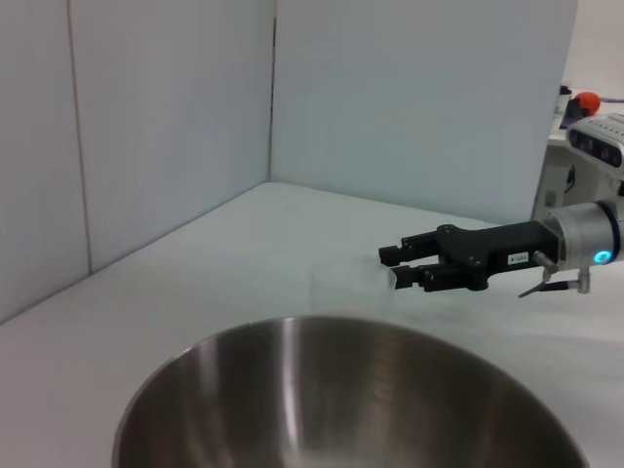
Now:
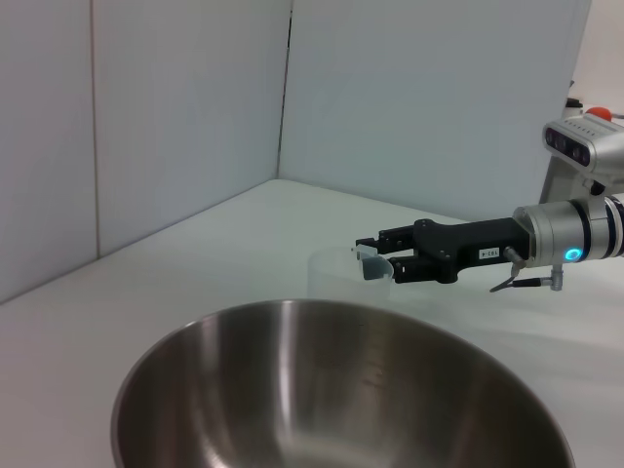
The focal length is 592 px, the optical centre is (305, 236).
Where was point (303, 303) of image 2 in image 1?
[305, 320]
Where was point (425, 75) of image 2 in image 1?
[417, 71]
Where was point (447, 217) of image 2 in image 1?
[444, 215]
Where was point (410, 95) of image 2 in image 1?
[403, 91]
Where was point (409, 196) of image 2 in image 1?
[405, 194]
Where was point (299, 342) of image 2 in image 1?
[303, 360]
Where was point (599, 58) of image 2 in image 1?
[587, 45]
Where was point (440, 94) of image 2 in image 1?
[433, 89]
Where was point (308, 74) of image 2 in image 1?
[297, 74]
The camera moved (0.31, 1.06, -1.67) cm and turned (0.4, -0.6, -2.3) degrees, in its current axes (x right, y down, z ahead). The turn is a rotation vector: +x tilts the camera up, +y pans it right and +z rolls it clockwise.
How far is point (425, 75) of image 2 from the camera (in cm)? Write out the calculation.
Same point in image 1: (417, 71)
Lens distortion: small
Corrected for the turn = (417, 71) rotated by (-0.4, 0.6, 2.3) degrees = (430, 80)
Parallax in x = 430 − 425 = 5 px, too small to triangulate
Depth ≈ 84.5 cm
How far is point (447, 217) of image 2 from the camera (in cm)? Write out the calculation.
Same point in image 1: (444, 215)
Lens distortion: small
Corrected for the turn = (444, 215) rotated by (-0.4, 0.6, 2.3) degrees = (451, 225)
Parallax in y = 225 − 217 = 8 px, too small to triangulate
Depth ≈ 87.1 cm
